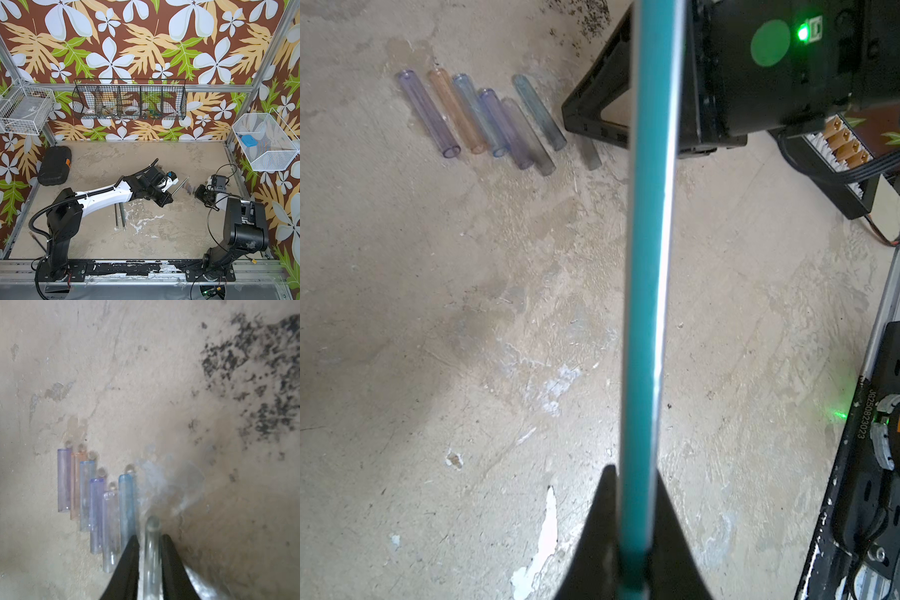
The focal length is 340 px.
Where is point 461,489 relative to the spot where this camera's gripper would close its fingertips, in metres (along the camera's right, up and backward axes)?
(-0.078, -0.041, -0.085)

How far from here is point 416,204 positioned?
0.635ft

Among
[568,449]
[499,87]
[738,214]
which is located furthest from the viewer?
[738,214]

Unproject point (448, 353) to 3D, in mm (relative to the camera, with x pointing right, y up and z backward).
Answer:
(-80, -26, -187)

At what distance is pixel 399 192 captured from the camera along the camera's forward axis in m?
0.19

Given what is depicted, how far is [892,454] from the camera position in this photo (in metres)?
0.26

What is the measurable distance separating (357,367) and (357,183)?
0.09 meters

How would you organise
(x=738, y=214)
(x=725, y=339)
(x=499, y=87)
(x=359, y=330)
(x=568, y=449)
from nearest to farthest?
(x=359, y=330), (x=568, y=449), (x=499, y=87), (x=725, y=339), (x=738, y=214)

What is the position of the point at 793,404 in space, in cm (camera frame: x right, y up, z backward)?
(15.6, -7.9, -25.8)

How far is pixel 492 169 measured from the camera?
210 mm

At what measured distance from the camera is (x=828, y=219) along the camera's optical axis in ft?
1.00

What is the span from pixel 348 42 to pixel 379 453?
20.5 centimetres

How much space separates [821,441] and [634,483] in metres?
0.28

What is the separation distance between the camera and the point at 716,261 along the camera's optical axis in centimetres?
25.5

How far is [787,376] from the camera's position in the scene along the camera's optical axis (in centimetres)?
26.1

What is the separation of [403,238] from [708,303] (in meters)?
0.20

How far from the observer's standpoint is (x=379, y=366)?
17.7 centimetres

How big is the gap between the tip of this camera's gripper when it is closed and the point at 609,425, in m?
0.12

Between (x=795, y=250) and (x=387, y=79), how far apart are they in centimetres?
31.4

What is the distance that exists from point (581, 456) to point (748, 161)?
0.26 m

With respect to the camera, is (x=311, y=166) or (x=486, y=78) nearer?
(x=311, y=166)

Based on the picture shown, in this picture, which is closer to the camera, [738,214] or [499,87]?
[499,87]

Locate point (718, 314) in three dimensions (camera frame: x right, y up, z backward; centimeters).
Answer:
(9.1, -1.0, -24.7)

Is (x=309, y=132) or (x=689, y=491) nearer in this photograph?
(x=309, y=132)

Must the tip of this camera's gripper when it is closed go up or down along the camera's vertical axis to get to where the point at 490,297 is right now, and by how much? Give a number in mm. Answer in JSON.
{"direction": "up", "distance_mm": 51}

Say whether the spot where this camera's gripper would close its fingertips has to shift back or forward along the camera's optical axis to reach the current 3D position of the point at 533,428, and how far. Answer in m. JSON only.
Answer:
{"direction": "forward", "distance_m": 0.100}

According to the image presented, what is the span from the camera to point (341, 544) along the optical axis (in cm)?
16.3
